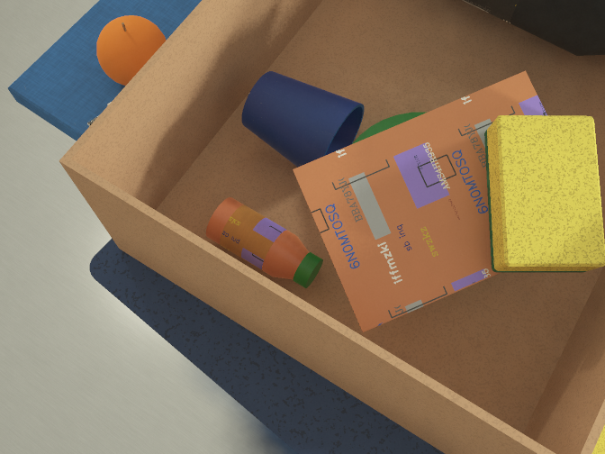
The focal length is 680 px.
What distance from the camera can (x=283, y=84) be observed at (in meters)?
0.609

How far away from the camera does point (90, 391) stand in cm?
129.3

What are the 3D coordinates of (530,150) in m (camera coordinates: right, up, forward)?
(0.167, 0.056, 0.492)

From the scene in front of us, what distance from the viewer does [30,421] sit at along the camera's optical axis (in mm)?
1272

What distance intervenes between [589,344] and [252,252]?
28.6cm

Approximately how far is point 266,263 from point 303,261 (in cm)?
3.3

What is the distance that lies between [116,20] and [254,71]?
14.2 centimetres

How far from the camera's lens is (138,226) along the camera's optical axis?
51.4cm

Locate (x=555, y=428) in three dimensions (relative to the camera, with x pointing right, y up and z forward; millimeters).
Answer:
(183, -146, 487)

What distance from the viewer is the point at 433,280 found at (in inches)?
20.40

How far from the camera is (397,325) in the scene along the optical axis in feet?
1.993

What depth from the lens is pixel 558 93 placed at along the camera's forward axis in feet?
2.313

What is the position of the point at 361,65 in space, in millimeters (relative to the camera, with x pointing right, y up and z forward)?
(63, 172, 719)

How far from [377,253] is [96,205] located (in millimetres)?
223

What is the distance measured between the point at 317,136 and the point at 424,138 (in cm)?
9.8

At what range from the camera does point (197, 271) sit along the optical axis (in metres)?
0.527

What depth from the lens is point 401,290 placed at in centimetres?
51.8
